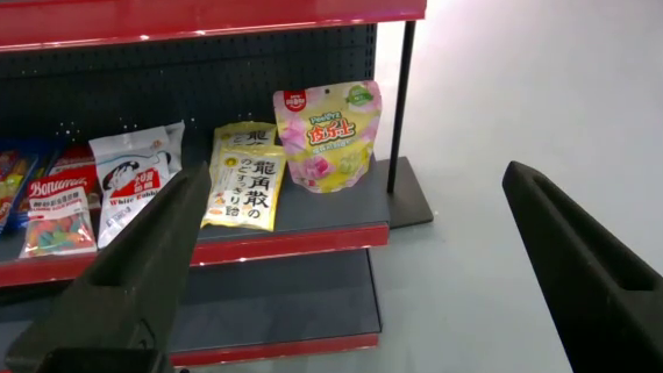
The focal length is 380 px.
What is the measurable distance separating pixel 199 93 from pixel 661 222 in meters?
1.475

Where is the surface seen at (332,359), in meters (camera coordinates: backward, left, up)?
(-0.997, -0.003, -0.458)

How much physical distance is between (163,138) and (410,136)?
976mm

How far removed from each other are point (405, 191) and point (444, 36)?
0.903 meters

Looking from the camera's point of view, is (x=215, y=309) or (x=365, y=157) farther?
(x=215, y=309)

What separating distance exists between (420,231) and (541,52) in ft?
3.707

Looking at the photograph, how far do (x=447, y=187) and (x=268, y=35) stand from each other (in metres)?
0.872

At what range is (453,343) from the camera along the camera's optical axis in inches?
40.29

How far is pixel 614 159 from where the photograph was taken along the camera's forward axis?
1431 mm

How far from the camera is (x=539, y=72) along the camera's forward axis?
1.678 metres

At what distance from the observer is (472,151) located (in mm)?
1436

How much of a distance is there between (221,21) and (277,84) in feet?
1.453

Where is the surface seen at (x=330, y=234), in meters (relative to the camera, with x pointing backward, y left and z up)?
(-0.664, 0.000, -0.085)

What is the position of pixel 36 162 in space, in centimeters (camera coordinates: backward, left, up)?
(-74.8, 58.5, 4.8)

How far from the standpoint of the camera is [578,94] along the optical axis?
1.614 meters

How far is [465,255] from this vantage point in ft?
3.879

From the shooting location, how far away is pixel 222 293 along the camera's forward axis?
102.0 cm

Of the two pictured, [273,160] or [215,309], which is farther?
[215,309]

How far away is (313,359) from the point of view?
3.273 ft

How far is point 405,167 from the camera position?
1.352 m

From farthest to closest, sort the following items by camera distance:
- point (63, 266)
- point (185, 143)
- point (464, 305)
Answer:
point (464, 305) → point (185, 143) → point (63, 266)

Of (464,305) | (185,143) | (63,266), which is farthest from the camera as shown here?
(464,305)

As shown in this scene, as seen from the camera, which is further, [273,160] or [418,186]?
[418,186]
